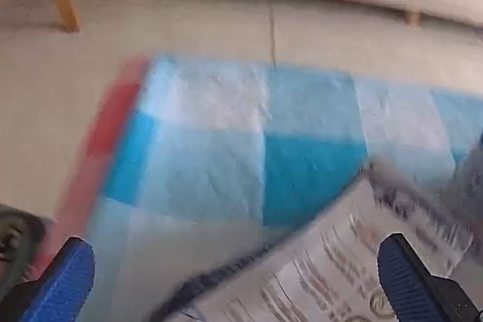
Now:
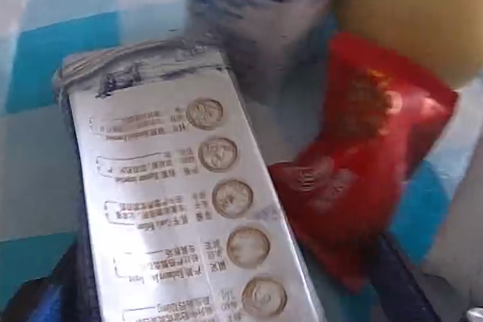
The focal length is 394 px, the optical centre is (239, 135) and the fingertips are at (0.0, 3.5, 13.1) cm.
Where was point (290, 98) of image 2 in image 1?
out of view
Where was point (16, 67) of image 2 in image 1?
[267, 171]
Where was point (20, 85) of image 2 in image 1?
[275, 194]
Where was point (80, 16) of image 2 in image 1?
[330, 139]
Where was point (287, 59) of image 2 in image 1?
out of view
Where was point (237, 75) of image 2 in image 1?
[477, 243]
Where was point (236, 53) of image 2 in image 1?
out of view
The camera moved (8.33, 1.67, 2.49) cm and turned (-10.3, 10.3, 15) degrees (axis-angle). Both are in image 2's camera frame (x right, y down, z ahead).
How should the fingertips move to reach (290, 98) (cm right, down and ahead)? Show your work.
In image 1: out of view, so can't triangulate
Depth by eye ≈ 15.6 cm
Right of the camera = (x - centre x) · depth / focal length = (290 - 239) · 15.6 / 394 = 2.0 cm
Down from the camera = (y - centre y) · depth / focal length = (98 - 135) · 15.6 / 394 = -1.5 cm
From the fingertips = (right, down, depth) - fingertips = (2.0, -1.5, 15.6) - (0.0, 3.5, 13.1) = (2.0, -5.0, 2.5) cm
Between the fingers? no
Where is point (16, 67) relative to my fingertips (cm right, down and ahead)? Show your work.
In image 1: (267, 171)
Lens distortion: too large to triangulate
Depth by eye ≈ 16.0 cm
Right of the camera ≈ -10.4 cm
Down from the camera ≈ -3.2 cm
From the fingertips = (right, down, depth) - fingertips = (-10.4, -3.2, 16.0) - (0.0, 3.5, 13.1) = (-10.4, -6.7, 2.9) cm
Between the fingers? no
